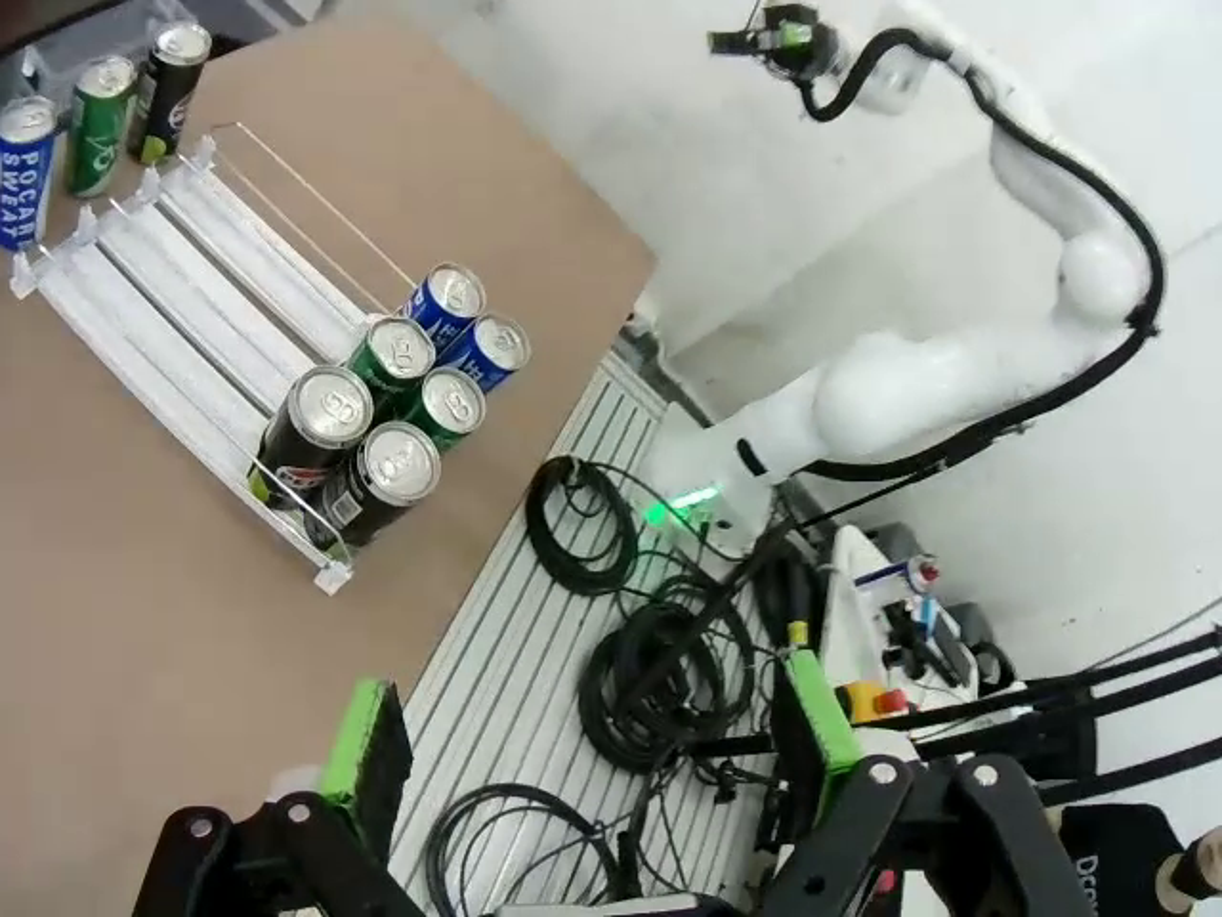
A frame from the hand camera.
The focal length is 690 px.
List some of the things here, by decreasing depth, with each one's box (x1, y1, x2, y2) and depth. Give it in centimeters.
1. red emergency stop button: [873, 690, 909, 714], 95.6 cm
2. blue soda can: [437, 315, 531, 394], 52.5 cm
3. blue soda can: [401, 264, 485, 353], 51.6 cm
4. white can rack: [11, 136, 390, 594], 50.9 cm
5. green soda can: [405, 367, 487, 453], 48.0 cm
6. green soda can: [346, 317, 435, 415], 46.2 cm
7. black soda can: [304, 420, 441, 556], 42.7 cm
8. black soda can: [128, 21, 212, 164], 42.6 cm
9. black soda can: [248, 367, 372, 510], 40.8 cm
10. green soda can: [65, 55, 137, 197], 37.4 cm

